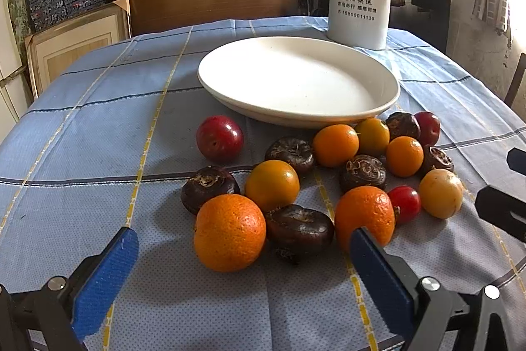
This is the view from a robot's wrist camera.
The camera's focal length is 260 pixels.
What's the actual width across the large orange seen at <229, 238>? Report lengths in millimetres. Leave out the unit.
39
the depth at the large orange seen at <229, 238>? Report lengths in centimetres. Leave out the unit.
13.0
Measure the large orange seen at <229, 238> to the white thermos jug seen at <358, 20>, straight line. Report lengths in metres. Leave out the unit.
0.508
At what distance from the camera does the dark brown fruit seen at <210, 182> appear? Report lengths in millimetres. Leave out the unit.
190
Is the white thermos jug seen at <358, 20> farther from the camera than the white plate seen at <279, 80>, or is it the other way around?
white thermos jug
